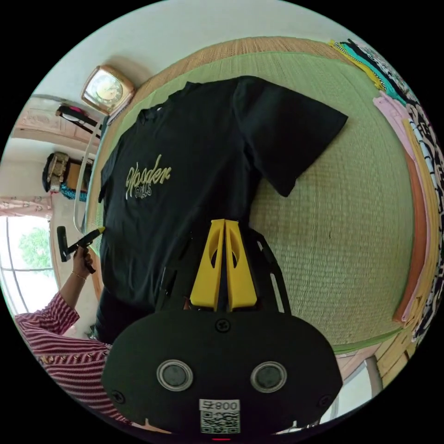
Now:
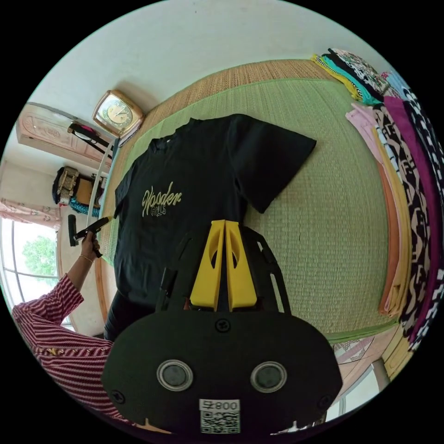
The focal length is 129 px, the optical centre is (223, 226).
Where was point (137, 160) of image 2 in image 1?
[123, 135]
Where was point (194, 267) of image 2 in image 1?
on the gripper
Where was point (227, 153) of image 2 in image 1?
[234, 117]
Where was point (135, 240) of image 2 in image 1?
[119, 228]
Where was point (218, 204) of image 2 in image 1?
[220, 181]
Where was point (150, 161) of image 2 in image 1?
[137, 134]
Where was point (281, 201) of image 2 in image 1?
[308, 182]
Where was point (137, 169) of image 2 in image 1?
[123, 145]
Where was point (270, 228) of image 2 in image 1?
[293, 218]
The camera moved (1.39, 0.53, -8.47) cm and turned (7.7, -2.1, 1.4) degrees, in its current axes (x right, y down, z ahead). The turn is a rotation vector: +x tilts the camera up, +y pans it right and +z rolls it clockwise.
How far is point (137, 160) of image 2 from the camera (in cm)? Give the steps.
In image 1: (123, 135)
Lens distortion: too large to triangulate
Depth: about 55.8 cm
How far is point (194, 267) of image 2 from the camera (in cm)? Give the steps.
In image 1: it moves with the camera, so can't triangulate
Depth: about 7.5 cm
